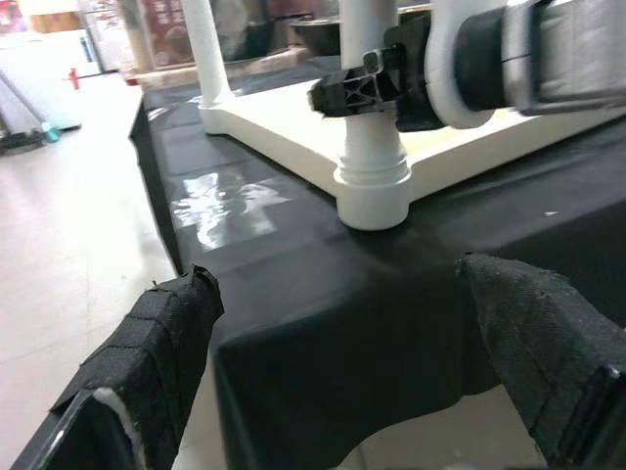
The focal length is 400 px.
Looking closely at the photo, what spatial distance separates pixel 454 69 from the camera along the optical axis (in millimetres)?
178

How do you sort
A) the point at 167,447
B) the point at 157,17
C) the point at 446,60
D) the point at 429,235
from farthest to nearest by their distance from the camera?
the point at 157,17, the point at 429,235, the point at 446,60, the point at 167,447

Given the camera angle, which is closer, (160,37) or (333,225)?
(333,225)

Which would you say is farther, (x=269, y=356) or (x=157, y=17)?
(x=157, y=17)

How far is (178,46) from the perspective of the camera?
1.120 meters

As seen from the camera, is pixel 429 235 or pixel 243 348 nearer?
pixel 243 348

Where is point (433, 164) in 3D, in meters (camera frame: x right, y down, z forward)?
(0.085, -0.050, 0.285)

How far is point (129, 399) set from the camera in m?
0.061

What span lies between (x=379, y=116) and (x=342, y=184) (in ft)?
0.165

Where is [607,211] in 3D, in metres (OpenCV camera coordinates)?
(0.192, -0.014, 0.258)

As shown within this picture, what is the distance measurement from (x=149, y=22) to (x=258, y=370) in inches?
45.93

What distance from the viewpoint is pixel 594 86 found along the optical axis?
0.136 m

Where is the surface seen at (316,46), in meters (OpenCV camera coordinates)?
(0.002, -0.498, 1.050)

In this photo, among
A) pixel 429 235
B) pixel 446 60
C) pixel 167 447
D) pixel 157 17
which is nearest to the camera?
pixel 167 447

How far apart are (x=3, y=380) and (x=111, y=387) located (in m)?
1.361

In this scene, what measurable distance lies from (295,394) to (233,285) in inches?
2.70

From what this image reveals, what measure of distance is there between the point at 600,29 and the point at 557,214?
0.154 metres

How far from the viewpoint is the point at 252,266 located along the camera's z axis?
239 millimetres

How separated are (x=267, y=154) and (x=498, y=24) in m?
0.272

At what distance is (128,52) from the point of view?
1164 mm

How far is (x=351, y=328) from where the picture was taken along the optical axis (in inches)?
7.81

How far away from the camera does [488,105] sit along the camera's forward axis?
18.0 cm

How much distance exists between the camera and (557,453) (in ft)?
0.219
